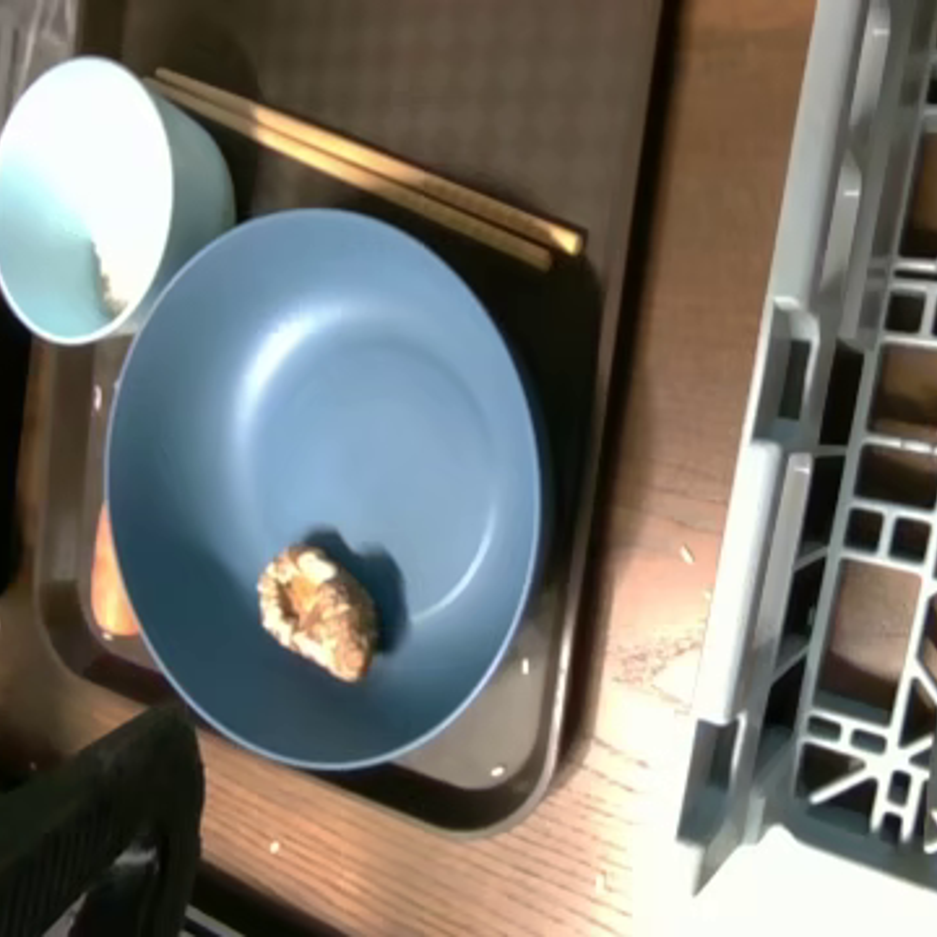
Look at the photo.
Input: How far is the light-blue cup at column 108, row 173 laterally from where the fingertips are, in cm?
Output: 22.8cm left.
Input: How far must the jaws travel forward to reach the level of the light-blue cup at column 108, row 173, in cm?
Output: 34.5cm.
